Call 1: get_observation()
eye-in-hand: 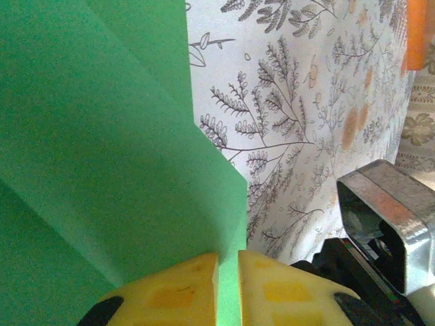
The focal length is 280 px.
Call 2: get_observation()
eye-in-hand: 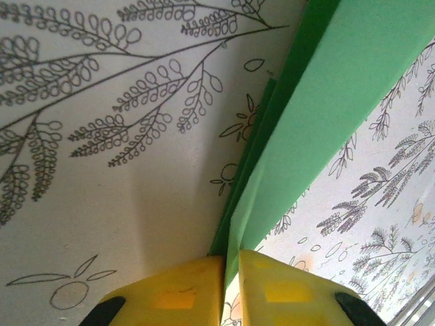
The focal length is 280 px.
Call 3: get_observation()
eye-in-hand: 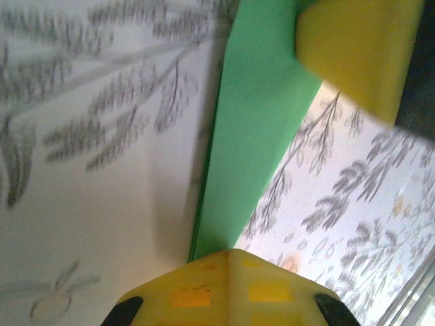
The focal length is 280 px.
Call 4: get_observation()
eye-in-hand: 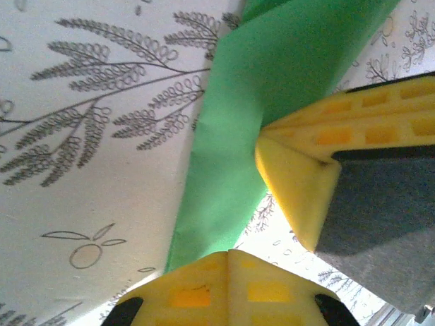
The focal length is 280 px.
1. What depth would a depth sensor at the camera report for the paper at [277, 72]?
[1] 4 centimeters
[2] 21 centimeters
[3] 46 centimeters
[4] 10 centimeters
[4] 10 centimeters
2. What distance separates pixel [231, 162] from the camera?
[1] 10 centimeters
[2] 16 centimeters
[1] 10 centimeters
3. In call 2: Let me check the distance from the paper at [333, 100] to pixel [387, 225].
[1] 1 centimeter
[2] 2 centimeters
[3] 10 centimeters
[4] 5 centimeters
[3] 10 centimeters
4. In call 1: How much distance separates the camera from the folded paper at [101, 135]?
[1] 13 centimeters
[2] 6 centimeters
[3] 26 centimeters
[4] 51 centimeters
[2] 6 centimeters
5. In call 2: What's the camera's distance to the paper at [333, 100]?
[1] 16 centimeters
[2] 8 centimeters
[2] 8 centimeters
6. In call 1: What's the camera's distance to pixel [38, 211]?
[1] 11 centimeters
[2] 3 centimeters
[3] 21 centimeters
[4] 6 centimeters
[4] 6 centimeters
